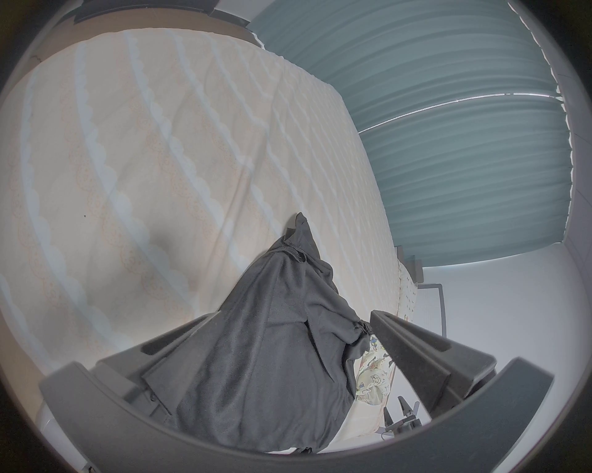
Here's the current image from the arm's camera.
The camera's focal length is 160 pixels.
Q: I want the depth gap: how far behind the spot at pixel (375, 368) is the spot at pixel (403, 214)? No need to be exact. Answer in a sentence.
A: The spot at pixel (403, 214) is 1.05 m farther back.
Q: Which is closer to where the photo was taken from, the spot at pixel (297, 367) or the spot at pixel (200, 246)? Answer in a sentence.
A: It looks like the spot at pixel (200, 246) is nearer.
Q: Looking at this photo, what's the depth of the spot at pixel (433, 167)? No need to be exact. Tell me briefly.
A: Looks like 1.05 m.
